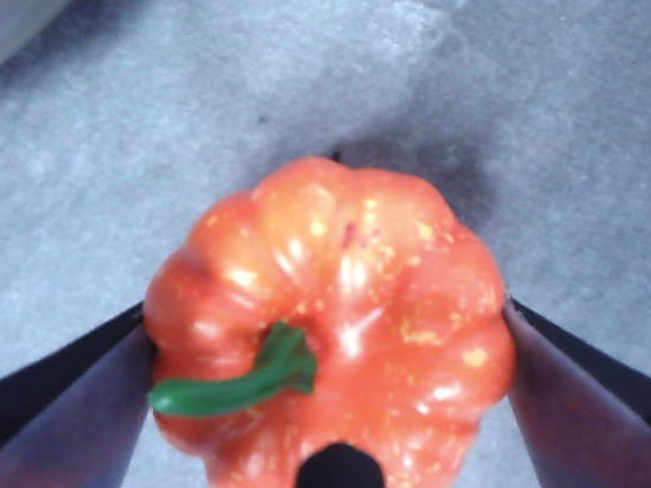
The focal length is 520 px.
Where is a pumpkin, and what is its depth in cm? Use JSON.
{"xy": [334, 291], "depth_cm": 10.1}
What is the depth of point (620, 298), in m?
0.153
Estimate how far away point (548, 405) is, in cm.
11.2
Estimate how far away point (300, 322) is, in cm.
10.1
